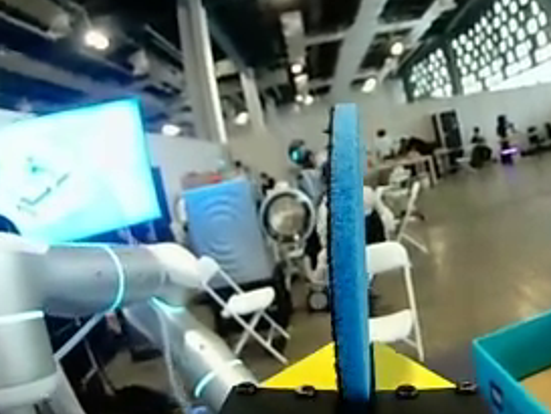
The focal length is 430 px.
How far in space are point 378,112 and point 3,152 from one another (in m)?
6.316

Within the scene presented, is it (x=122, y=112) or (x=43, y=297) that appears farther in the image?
(x=122, y=112)

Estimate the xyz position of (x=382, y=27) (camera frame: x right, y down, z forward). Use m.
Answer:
(1.818, -3.212, 6.926)

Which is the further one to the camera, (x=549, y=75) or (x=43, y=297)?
(x=549, y=75)

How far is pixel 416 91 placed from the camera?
734.5 cm

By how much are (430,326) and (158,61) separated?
608.6cm

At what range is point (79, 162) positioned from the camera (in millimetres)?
2012

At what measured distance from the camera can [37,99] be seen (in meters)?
5.780

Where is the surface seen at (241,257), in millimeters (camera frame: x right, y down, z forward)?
(-279, 400, 3381)

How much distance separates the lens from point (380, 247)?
222.4 cm

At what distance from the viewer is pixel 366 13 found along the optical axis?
6.729 metres

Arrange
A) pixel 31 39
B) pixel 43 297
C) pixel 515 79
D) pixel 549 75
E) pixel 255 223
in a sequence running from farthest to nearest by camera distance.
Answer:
pixel 515 79, pixel 549 75, pixel 31 39, pixel 255 223, pixel 43 297

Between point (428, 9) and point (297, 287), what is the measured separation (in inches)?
223.15

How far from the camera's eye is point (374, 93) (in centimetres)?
725.0

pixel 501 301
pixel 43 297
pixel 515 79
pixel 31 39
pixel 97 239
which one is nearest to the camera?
pixel 43 297

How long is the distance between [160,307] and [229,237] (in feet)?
8.730

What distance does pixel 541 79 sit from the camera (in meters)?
6.200

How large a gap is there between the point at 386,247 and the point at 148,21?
5580mm

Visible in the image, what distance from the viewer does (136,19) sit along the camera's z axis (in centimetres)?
593.3

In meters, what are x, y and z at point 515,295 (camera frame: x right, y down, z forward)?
(1.699, 0.668, 2.664)

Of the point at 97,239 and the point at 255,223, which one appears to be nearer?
the point at 97,239

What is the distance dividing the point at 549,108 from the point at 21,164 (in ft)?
25.206

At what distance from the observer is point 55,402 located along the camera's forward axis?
5.171 ft
